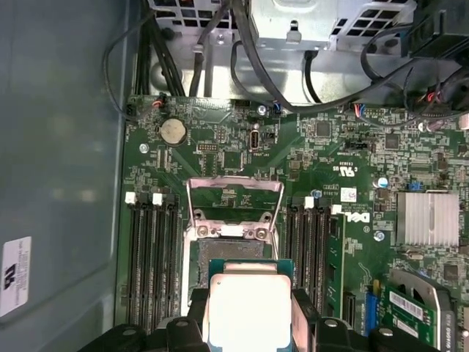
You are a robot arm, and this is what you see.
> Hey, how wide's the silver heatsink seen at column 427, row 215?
47 mm
